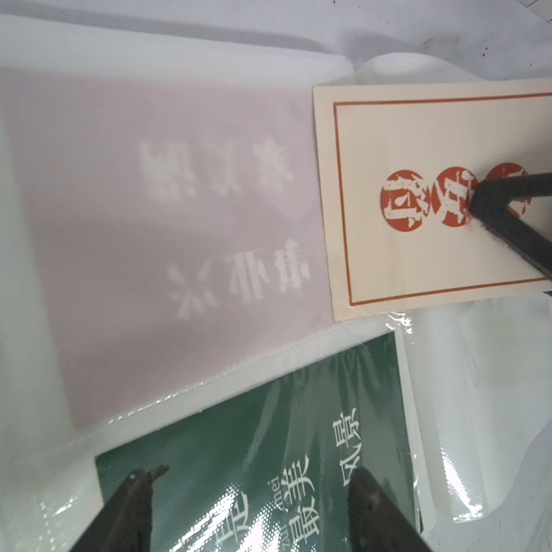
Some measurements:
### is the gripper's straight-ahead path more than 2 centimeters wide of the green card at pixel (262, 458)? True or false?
True

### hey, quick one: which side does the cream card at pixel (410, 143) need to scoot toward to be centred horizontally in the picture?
Left

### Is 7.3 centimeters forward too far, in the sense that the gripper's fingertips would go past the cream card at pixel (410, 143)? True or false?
False

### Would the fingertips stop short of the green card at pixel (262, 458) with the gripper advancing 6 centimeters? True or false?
False

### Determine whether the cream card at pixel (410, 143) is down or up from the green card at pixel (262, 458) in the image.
Up

